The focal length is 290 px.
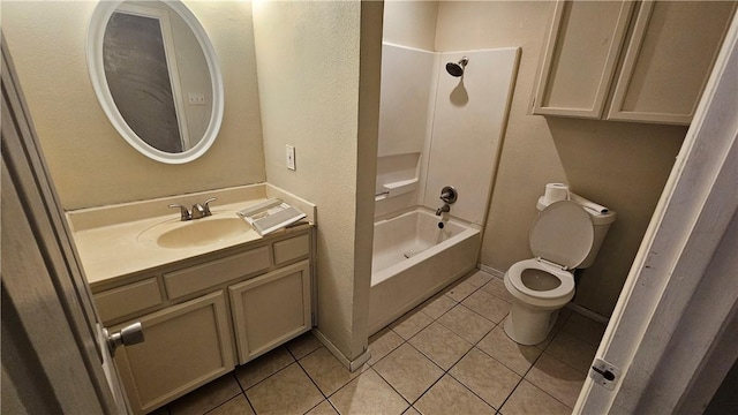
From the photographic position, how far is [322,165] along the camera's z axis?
4.56ft

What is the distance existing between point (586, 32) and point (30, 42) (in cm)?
251

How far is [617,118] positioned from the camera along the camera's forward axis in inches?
59.2

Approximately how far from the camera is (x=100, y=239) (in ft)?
4.12

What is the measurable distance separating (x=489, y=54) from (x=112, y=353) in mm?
2564

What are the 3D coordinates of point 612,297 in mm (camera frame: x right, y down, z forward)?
(1654, 614, 1941)

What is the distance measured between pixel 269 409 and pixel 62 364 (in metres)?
1.34

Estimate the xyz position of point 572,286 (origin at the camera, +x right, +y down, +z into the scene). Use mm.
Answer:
(1211, 470, 1703)

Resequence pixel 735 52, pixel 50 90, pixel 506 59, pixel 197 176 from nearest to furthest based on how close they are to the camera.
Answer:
pixel 735 52, pixel 50 90, pixel 197 176, pixel 506 59

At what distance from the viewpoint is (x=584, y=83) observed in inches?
62.2

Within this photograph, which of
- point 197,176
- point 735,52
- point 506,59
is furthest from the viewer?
point 506,59

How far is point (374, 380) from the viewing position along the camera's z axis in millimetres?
1517

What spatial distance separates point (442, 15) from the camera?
7.74 feet

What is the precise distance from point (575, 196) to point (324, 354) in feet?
6.20

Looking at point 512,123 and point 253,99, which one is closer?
point 253,99

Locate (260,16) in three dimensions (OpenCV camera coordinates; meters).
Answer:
(-0.58, -1.01, 1.52)

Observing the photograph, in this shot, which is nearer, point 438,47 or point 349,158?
point 349,158

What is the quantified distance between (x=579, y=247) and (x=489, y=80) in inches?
52.9

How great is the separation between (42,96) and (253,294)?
1.18 metres

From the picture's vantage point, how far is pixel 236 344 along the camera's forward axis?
4.65 ft

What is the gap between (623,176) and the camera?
1.77 meters

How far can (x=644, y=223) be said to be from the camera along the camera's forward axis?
5.74ft

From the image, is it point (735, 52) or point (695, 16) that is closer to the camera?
point (735, 52)
